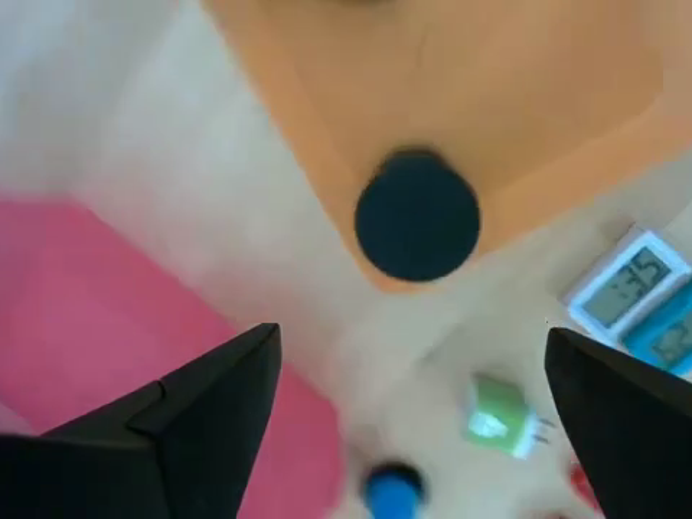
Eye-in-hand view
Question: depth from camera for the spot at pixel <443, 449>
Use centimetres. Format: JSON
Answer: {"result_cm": 30.7}

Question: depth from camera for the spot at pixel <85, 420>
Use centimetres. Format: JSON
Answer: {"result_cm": 6.4}

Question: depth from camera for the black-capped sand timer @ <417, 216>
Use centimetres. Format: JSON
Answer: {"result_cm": 16.9}

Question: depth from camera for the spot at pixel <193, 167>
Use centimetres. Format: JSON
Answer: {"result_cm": 27.9}

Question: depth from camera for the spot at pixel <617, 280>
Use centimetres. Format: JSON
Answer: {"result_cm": 25.1}

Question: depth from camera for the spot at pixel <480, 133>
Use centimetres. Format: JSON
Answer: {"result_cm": 25.2}

